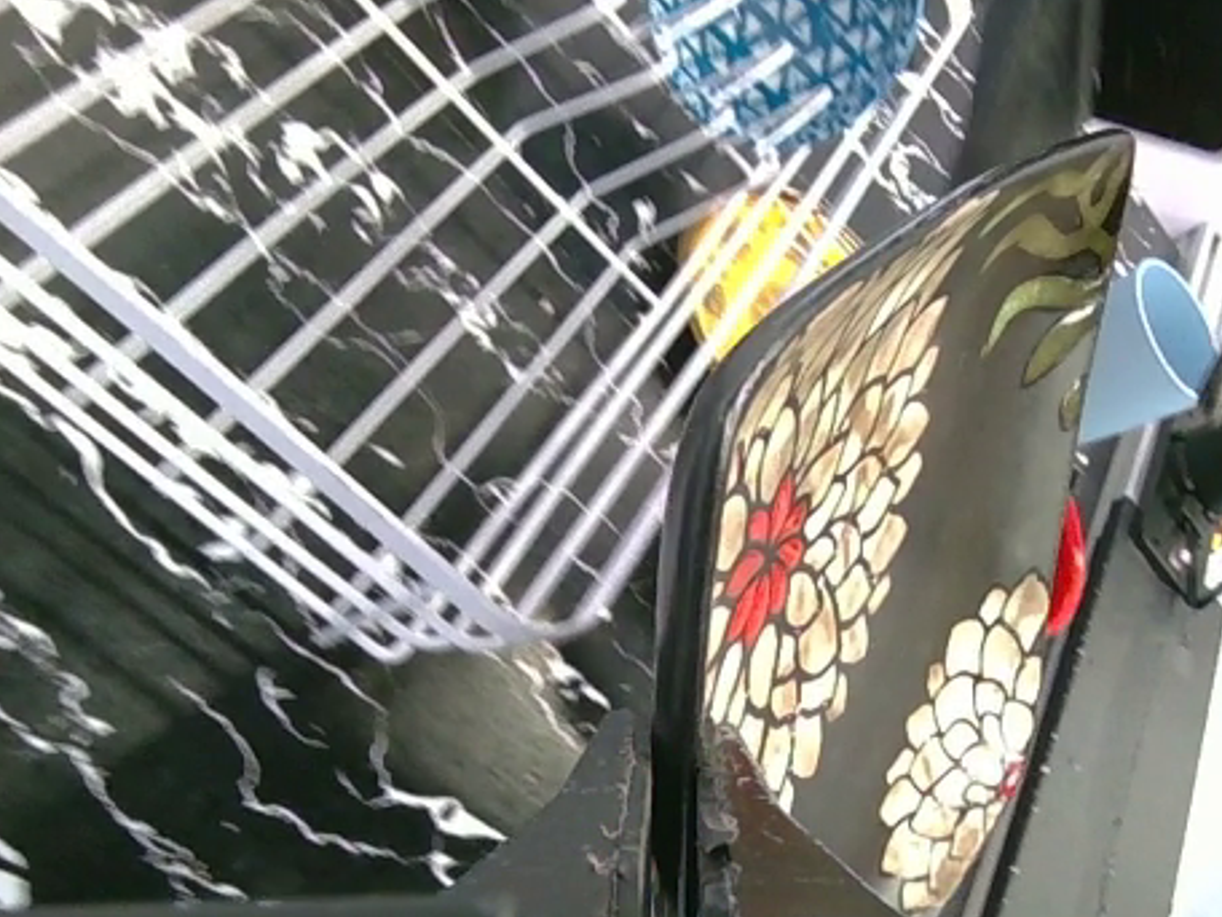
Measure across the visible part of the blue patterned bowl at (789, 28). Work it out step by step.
True span ≈ 10.6 cm
Edges: (665, 57), (909, 57)
Span in the image = 909 - 665 = 244 px
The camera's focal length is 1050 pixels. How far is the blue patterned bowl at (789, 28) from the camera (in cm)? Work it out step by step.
Depth = focal length · true span / span in the image = 1050 · 10.6 / 244 = 45.6 cm
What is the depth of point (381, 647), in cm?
33.6
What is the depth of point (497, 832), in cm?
34.3
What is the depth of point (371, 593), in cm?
33.8
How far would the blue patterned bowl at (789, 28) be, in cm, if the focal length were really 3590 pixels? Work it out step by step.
Depth = focal length · true span / span in the image = 3590 · 10.6 / 244 = 156.0 cm
